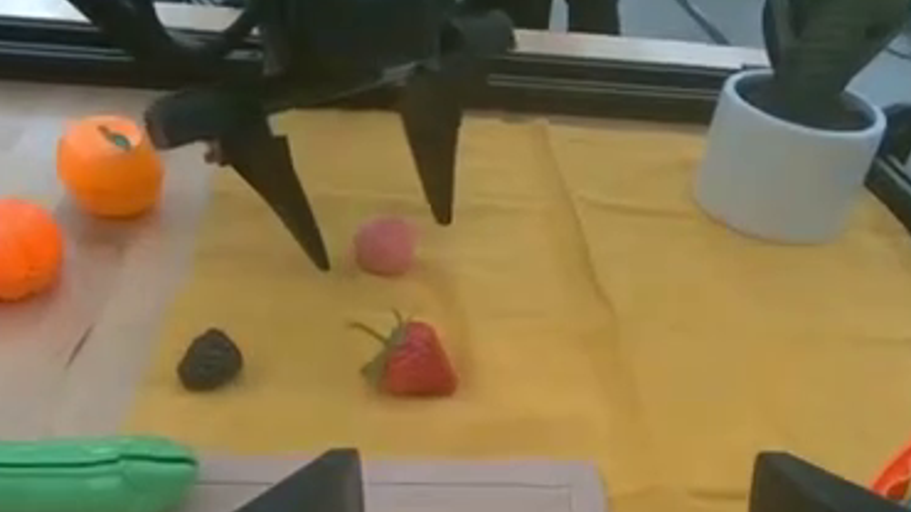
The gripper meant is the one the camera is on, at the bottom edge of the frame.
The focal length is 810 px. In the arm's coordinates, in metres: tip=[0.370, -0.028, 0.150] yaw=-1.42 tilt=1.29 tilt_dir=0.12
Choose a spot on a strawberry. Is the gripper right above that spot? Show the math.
Strawberry: pixel (414, 360)
Going straight down, the gripper lands: below the image
Gap right in the image ~ -0.017 m
Gap up in the image ~ 0.205 m
Image right, in the arm's axes = (cos(yaw), sin(yaw)) = (cos(-1.42), sin(-1.42)) = (0.150, -0.989)
Image up, in the arm's axes = (-sin(yaw), cos(yaw)) = (0.989, 0.150)
Move = gap right * image right + gap up * image up = -0.017 * (0.150, -0.989) + 0.205 * (0.989, 0.150) = (0.200, 0.048) m
New position = tip + move = (0.370, -0.028) + (0.200, 0.048) = (0.570, 0.020) m
Length of the move = sqrt(0.200**2 + 0.048**2) = 0.206 m
Lined up (within 0.02 m)? 0.206 >= 0.02, so no
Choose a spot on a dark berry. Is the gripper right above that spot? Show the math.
Dark berry: pixel (210, 360)
Going straight down, the gripper lands: below the image
Gap right in the image ~ -0.104 m
Gap up in the image ~ 0.201 m
Image right, in the arm's axes = (cos(yaw), sin(yaw)) = (cos(-1.42), sin(-1.42)) = (0.150, -0.989)
Image up, in the arm's axes = (-sin(yaw), cos(yaw)) = (0.989, 0.150)
Move = gap right * image right + gap up * image up = -0.104 * (0.150, -0.989) + 0.201 * (0.989, 0.150) = (0.183, 0.133) m
New position = tip + move = (0.370, -0.028) + (0.183, 0.133) = (0.553, 0.105) m
Length of the move = sqrt(0.183**2 + 0.133**2) = 0.226 m
Lined up (within 0.02 m)? 0.226 >= 0.02, so no
